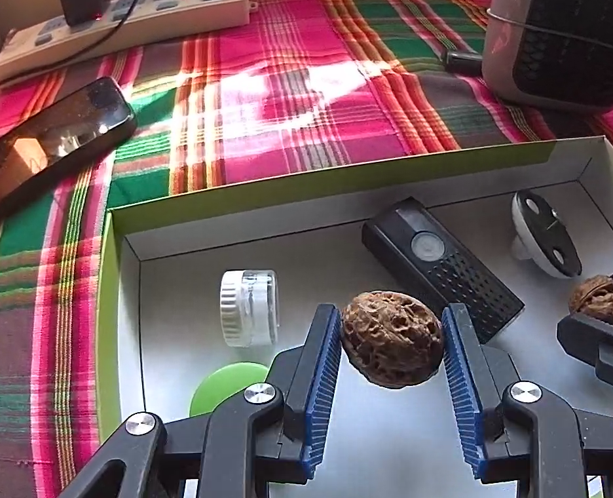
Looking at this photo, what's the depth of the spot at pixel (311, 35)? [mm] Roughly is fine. 291 millimetres
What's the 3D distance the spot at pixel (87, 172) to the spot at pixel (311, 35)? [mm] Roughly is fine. 199 millimetres
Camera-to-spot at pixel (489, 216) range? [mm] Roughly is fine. 180 millimetres
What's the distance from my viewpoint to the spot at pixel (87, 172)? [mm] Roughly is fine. 209 millimetres
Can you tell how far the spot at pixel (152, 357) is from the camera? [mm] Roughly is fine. 148 millimetres
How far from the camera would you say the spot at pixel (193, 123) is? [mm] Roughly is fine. 226 millimetres
